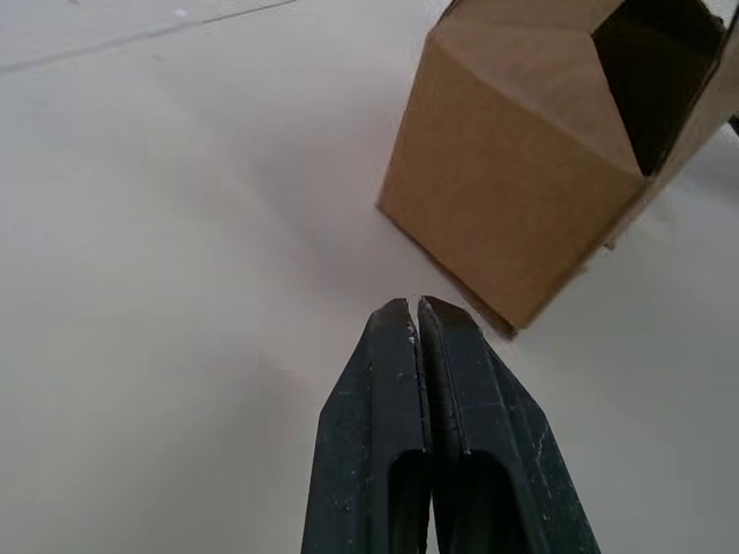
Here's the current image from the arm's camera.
Input: How much larger is the depth of pixel x=445, y=143 than that of pixel x=479, y=397? Report lengths in millimetres. Roughly is fine.
Output: 77 mm
Input: Let me know the depth of pixel x=344, y=402. Report lengths in millimetres. Roughly is fine.
Output: 65 mm
Input: How far does pixel x=371, y=372 lie from the point of view of this shot? Report lengths in millimetres. Roughly is fine.
Output: 68 mm
Input: Can you tell if pixel x=430, y=142 is closer to the camera than pixel x=434, y=266? Answer yes or no.
Output: Yes
Input: Is pixel x=453, y=146 more distant from the camera than 58 mm? Answer yes or no.
Output: Yes
